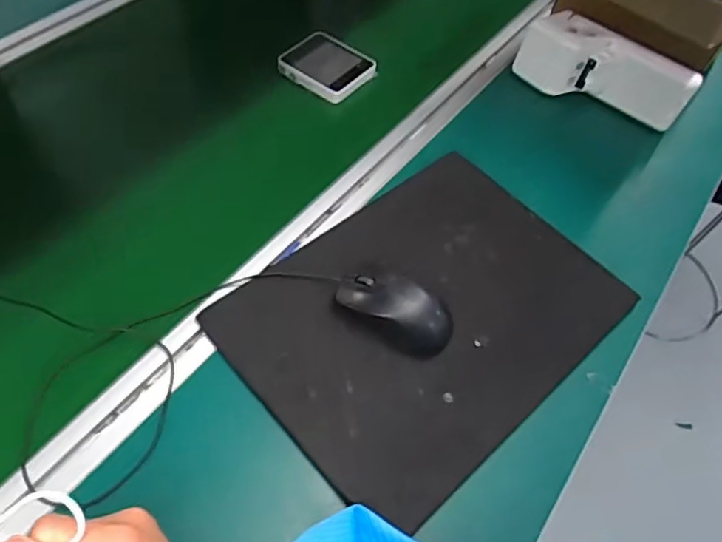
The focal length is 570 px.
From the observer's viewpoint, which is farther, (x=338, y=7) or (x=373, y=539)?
(x=338, y=7)

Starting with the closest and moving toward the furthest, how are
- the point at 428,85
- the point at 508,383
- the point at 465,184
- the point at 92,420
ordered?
the point at 92,420
the point at 508,383
the point at 465,184
the point at 428,85

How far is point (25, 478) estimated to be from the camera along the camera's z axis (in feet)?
1.352

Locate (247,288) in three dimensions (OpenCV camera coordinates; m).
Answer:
(-0.106, 0.017, 0.525)

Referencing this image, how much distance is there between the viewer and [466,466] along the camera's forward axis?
45.7cm

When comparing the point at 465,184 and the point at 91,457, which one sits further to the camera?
the point at 465,184

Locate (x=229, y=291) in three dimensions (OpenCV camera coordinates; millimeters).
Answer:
(-122, 19, 524)

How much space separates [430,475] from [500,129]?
44.8 centimetres

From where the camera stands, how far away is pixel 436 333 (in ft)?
1.662

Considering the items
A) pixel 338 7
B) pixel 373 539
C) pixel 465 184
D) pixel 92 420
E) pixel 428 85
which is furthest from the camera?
pixel 338 7

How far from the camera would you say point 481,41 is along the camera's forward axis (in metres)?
0.828

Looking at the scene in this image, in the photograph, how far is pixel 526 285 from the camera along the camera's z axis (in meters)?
0.558

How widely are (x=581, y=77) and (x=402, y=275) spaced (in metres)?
0.395

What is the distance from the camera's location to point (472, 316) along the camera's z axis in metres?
0.532

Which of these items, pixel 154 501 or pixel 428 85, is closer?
pixel 154 501

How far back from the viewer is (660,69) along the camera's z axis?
2.344 feet

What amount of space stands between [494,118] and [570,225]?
189 mm

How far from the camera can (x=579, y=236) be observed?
61.3 centimetres

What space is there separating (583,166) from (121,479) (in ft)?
1.996

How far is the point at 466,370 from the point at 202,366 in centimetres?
23.1

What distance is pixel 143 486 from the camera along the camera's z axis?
433 millimetres

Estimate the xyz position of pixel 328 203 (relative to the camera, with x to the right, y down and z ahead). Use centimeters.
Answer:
(-3.5, -7.2, 60.6)

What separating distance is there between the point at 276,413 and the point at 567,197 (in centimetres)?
41.0
